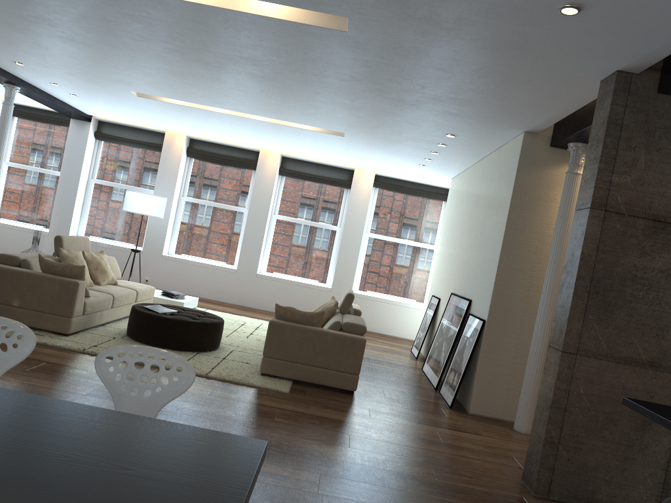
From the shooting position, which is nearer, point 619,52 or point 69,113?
point 619,52

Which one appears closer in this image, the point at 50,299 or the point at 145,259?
the point at 50,299

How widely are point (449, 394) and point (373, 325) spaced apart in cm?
476

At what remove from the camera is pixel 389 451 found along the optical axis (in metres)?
4.36

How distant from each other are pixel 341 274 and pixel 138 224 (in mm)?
4113

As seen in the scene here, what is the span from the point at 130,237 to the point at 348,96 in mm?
6961

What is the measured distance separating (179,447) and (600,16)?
3.15m

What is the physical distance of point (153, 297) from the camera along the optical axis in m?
8.74

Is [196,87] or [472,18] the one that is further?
[196,87]

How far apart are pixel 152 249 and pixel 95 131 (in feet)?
8.52

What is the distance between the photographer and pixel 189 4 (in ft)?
14.3

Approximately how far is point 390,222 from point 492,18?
7.88m

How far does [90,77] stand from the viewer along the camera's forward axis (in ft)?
24.9

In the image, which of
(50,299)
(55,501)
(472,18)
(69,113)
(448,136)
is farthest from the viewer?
(69,113)

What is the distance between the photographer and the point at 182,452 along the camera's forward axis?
1.72 m

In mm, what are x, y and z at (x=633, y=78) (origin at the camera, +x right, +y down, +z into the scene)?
(2050, -1186, 3991)

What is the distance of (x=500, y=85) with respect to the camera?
15.7 ft

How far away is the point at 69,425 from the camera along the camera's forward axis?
1758mm

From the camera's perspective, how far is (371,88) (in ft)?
18.3

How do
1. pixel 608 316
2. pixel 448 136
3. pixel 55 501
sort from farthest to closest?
pixel 448 136 > pixel 608 316 > pixel 55 501

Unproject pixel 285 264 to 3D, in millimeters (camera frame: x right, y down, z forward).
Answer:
(-984, 264, 11408)

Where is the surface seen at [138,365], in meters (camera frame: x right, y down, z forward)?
(-1.83, 1.06, 5.41)

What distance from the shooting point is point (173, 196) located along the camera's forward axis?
11.1 m
